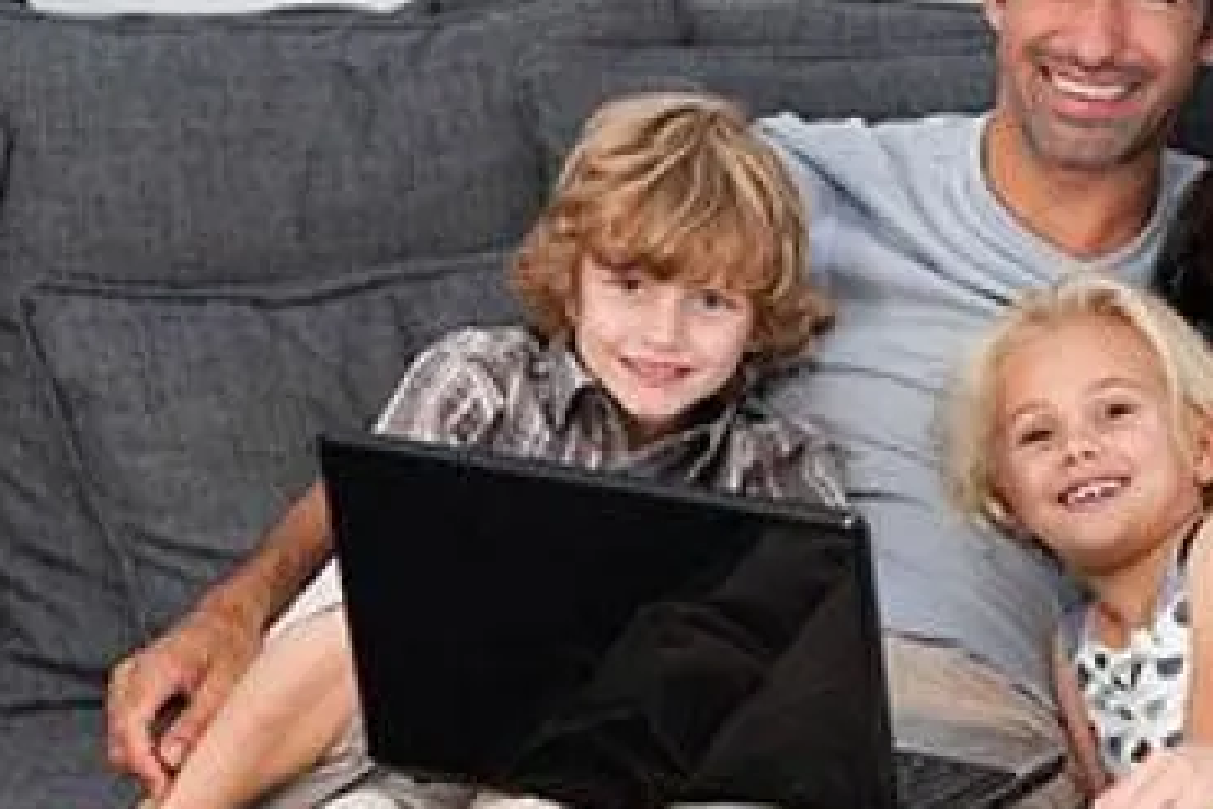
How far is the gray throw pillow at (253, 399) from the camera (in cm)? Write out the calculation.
Edge pixels: (25, 306), (509, 306)
True span ≈ 33.6 cm
Span in pixels = 509 - 25 = 484 px
Focal length ≈ 4070 px
Depth = focal length · true span / span in pixels = 4070 · 33.6 / 484 = 282.5 cm
